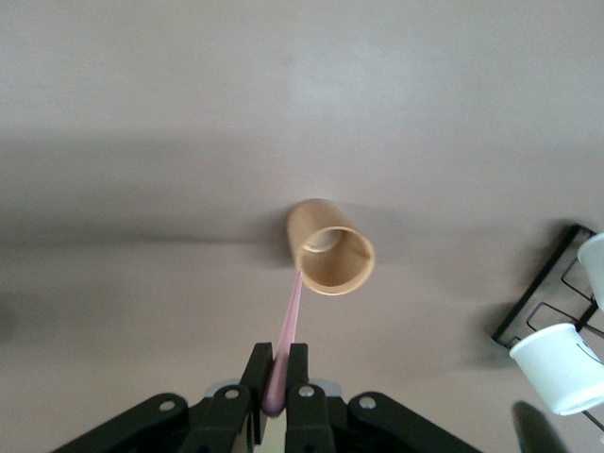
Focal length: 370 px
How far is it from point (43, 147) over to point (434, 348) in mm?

614

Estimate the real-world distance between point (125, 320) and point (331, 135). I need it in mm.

377

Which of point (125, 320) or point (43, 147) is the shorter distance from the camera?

point (43, 147)

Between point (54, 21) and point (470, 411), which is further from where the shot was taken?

point (470, 411)

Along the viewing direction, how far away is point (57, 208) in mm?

447

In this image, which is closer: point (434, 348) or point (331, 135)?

point (331, 135)

